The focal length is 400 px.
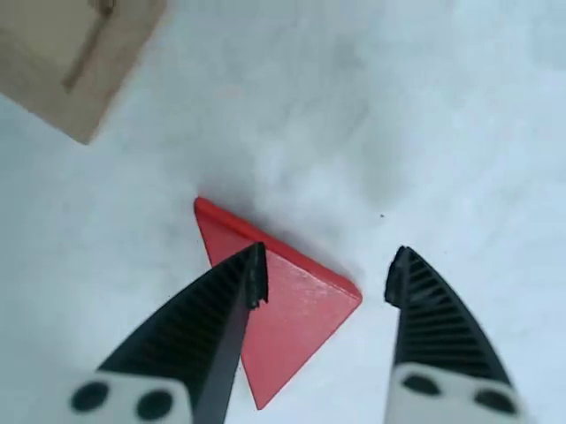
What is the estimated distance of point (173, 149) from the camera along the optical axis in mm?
133

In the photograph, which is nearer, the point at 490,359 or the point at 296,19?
the point at 490,359

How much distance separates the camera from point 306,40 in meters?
0.125

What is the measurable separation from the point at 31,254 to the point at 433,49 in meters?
0.154

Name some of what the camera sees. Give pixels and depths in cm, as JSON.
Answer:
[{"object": "red triangle", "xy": [292, 311], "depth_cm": 15.7}]

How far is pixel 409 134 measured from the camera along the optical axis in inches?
5.28

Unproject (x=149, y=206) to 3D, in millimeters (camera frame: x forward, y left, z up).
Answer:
(139, 45, 0)

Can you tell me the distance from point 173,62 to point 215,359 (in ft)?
0.293

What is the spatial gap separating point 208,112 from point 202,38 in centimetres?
2.2

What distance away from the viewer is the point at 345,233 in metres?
0.148

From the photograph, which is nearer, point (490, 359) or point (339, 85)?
point (490, 359)

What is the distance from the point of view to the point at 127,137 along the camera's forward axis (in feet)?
0.431

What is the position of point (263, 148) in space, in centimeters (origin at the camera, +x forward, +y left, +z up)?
(13.4, 0.5, 1.9)

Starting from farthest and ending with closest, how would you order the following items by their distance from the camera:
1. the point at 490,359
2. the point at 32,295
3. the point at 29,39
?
the point at 32,295 → the point at 29,39 → the point at 490,359

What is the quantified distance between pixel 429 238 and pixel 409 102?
0.051 meters

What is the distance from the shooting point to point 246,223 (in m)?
0.144

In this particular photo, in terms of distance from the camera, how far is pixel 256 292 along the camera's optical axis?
0.385 ft

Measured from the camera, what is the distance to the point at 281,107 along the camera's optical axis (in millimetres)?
130
